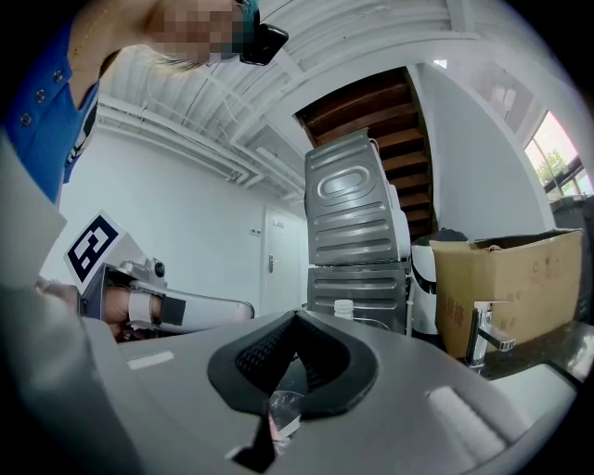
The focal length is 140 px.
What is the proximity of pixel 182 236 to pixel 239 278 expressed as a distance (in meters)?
0.989

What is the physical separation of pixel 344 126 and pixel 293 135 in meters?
0.599

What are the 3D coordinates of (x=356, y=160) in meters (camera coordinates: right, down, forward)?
(0.353, -0.480, 0.718)

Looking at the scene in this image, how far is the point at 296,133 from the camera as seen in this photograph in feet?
4.598

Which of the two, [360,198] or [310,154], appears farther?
[310,154]

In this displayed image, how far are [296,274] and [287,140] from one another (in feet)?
8.050

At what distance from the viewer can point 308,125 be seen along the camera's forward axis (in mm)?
1323

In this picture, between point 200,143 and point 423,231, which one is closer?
point 200,143

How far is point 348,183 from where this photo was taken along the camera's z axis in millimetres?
732

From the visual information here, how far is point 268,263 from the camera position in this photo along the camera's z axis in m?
2.451

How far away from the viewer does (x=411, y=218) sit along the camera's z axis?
5.560 feet

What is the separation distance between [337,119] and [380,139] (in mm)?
528

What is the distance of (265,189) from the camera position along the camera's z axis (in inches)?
103.28

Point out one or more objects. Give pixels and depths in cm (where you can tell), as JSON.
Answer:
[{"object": "crinkled clear scrap", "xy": [283, 417]}, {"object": "cabinet", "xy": [356, 218], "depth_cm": 68.0}, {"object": "tap", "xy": [483, 334]}]

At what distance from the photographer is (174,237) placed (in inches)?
53.29

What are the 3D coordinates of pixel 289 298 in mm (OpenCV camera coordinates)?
(-151, 1140, 2709)

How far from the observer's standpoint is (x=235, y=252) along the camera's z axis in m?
1.982

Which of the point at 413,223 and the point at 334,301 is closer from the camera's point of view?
the point at 334,301
